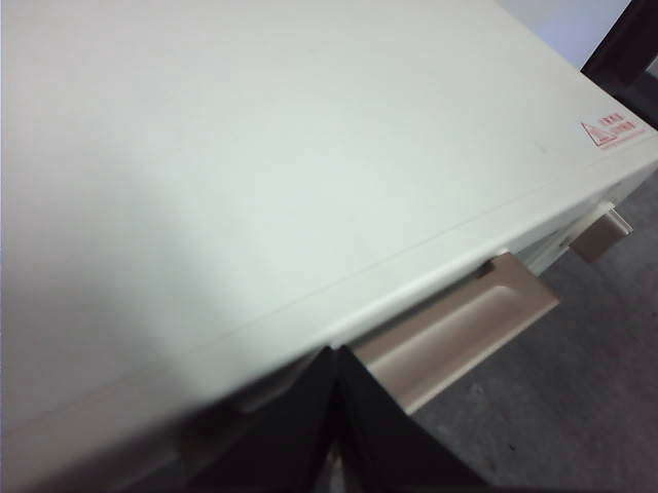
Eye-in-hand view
<question>Would moving the gripper 5.9 centimetres in its pointing direction leave it still before the red warning label at column 613, row 128? Return a boolean.</question>
<answer>True</answer>
<question>left or right of the jaws: the red warning label at column 613, row 128</question>
<answer>Right.</answer>
<question>Lateral offset direction of the handle at column 463, row 329 relative to the TCP: left or right?</question>
<answer>It's right for the handle at column 463, row 329.</answer>
